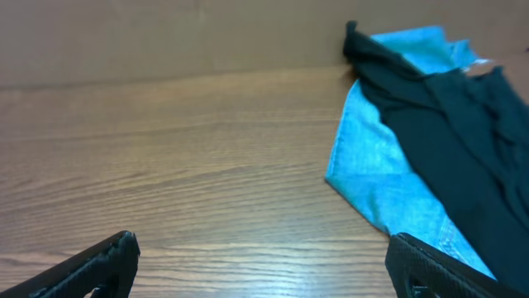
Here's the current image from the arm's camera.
> Is the gap between the fingertips and the blue denim garment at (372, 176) smaller than 700 mm? (yes/no)
yes
